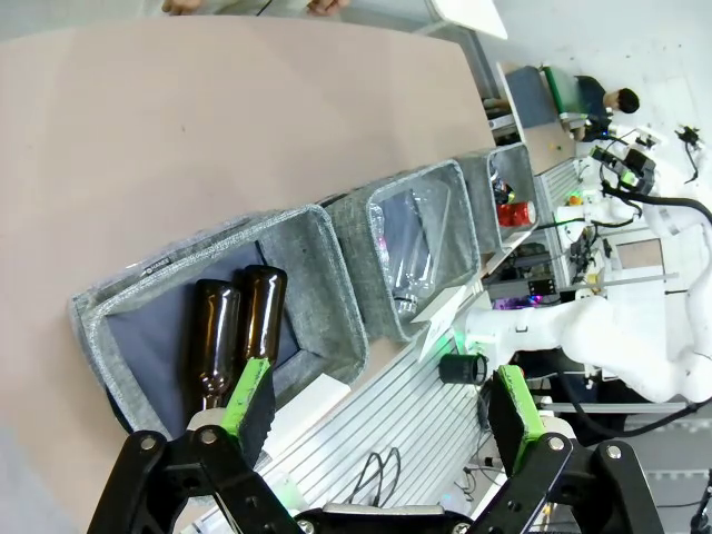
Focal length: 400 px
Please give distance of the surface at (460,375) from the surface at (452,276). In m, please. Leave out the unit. 0.214
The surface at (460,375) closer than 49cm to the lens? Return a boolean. False
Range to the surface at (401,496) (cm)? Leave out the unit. 64.8
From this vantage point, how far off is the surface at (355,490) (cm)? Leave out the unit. 57.6
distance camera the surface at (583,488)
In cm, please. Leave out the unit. 8.4
